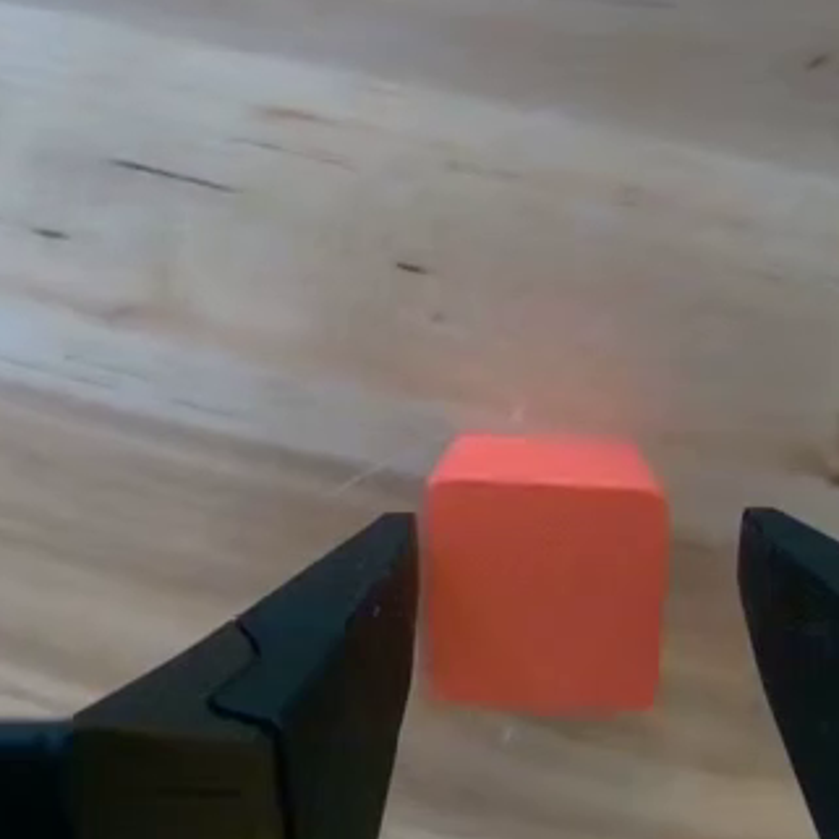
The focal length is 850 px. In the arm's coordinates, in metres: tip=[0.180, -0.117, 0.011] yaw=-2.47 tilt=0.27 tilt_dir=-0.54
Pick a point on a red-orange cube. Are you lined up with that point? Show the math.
Red-orange cube: at (547, 524)
Spot straight below the gripper: (590, 544)
Gap right in the image: about -0.006 m
Gap up in the image: about 0.004 m
Image right, in the arm's axes = (cos(yaw), sin(yaw)) = (cos(-2.47), sin(-2.47)) = (-0.783, -0.622)
Image up, in the arm's axes = (-sin(yaw), cos(yaw)) = (0.622, -0.783)
Move = gap right * image right + gap up * image up = -0.006 * (-0.783, -0.622) + 0.004 * (0.622, -0.783) = (0.007, 0.001) m
New position = tip + move = (0.180, -0.117) + (0.007, 0.001) = (0.187, -0.116) m
Length of the move = sqrt(0.007^2 + 0.001^2) = 0.007 m
Lined up (within 0.02 m)? 0.007 < 0.02, so yes
